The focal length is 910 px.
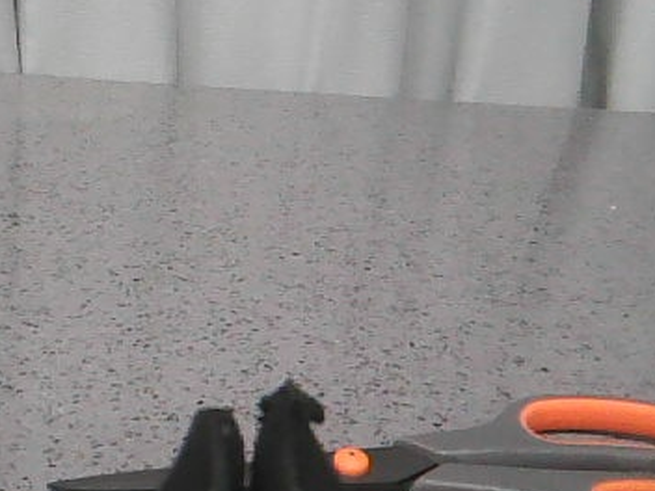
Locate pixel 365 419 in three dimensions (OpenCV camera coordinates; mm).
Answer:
(12, 54, 289)

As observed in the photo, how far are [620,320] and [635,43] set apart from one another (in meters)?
0.351

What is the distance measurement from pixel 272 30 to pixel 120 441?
0.410m

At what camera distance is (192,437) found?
4.04 inches

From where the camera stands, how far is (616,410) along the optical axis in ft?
0.974

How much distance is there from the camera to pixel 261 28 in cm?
61.8

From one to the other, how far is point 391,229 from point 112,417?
196 mm

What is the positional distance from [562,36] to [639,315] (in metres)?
0.327

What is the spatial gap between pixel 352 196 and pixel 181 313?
0.518 ft

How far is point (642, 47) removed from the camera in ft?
2.181

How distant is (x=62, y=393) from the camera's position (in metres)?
0.279

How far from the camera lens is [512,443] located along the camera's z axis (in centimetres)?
27.1

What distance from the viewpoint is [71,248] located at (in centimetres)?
37.2

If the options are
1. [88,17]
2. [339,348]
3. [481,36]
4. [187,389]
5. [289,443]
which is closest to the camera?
[289,443]

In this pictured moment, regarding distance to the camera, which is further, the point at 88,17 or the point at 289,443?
the point at 88,17

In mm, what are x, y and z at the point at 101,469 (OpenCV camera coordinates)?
(-62, 62, 250)

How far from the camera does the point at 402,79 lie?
65.4 cm

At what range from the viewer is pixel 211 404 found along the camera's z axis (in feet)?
0.950

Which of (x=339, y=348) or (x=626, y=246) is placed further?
(x=626, y=246)

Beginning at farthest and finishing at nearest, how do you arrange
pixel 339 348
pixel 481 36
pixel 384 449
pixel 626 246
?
pixel 481 36, pixel 626 246, pixel 339 348, pixel 384 449

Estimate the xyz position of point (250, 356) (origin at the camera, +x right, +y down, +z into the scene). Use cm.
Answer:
(-2.6, 3.8, 31.3)

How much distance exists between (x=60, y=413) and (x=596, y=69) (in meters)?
0.527

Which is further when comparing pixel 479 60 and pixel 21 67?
pixel 479 60
